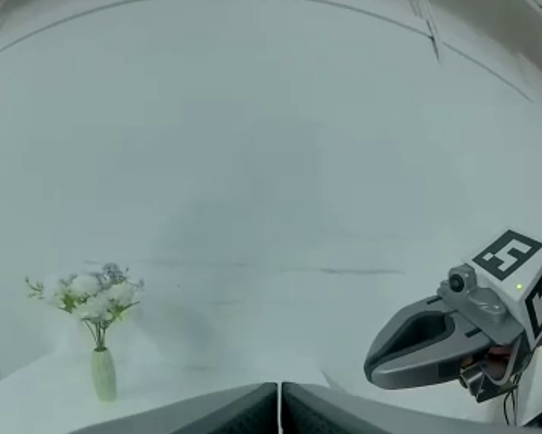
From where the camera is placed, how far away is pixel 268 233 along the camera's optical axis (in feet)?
2.250

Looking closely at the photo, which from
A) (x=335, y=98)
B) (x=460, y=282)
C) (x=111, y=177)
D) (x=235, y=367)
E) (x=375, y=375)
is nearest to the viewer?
(x=375, y=375)

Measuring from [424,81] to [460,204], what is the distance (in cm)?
55.6

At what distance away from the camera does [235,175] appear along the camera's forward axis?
708 millimetres

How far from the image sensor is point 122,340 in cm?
58.7

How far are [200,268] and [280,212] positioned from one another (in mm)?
293

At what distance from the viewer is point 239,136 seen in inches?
28.83

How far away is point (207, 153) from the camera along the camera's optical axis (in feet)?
2.345

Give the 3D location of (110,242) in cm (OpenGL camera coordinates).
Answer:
(-50.2, -6.0, -64.5)

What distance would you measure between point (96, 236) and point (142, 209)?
181 millimetres

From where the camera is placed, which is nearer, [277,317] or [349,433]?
[349,433]

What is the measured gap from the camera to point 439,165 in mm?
792

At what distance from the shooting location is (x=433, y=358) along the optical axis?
0.432 ft

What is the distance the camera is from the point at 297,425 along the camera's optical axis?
0.231 ft

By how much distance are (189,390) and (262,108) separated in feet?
2.831

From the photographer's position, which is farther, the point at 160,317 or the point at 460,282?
the point at 160,317

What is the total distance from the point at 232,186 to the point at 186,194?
0.455 ft

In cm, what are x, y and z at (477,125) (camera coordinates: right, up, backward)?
(94.1, 48.6, -86.4)

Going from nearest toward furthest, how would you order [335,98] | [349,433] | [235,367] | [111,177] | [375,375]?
[349,433], [375,375], [235,367], [111,177], [335,98]

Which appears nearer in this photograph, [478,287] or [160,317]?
[478,287]

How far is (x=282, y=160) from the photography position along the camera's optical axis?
0.729 meters

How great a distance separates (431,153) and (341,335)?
768 mm

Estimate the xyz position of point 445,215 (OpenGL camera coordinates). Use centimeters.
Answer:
(65.7, 3.5, -75.8)
